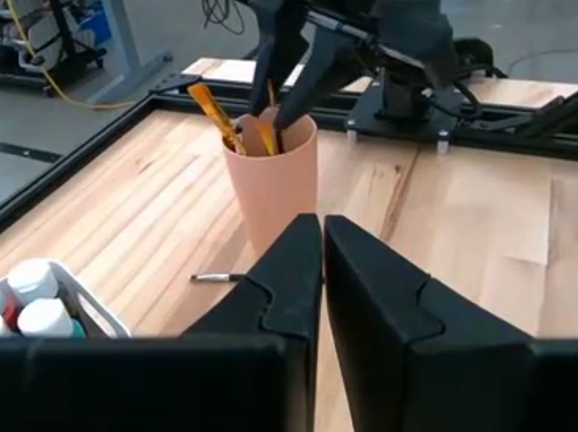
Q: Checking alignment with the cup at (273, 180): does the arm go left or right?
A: left
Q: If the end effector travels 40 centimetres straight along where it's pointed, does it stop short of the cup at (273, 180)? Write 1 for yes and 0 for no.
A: 0
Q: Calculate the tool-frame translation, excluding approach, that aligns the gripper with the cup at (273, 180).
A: left by 1.3 centimetres and down by 9.7 centimetres
